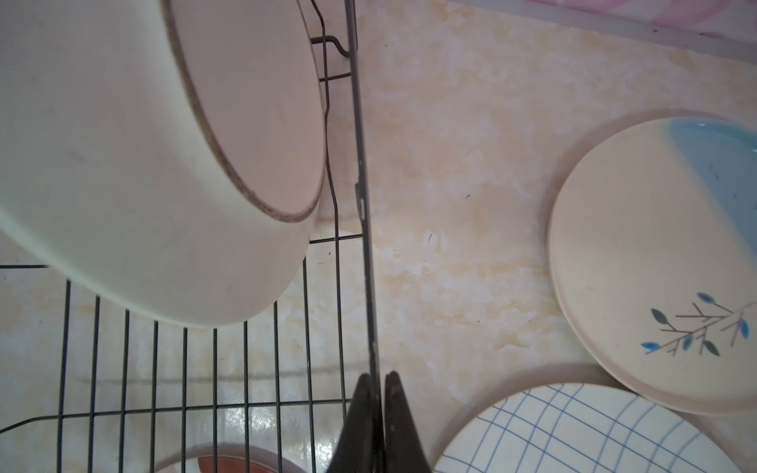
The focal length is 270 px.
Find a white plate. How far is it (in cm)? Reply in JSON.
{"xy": [653, 225], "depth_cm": 21.2}
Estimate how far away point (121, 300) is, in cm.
7.1
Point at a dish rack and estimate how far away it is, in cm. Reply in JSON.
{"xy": [122, 414], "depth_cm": 23.5}
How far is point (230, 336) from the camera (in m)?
0.240
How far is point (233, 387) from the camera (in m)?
0.234
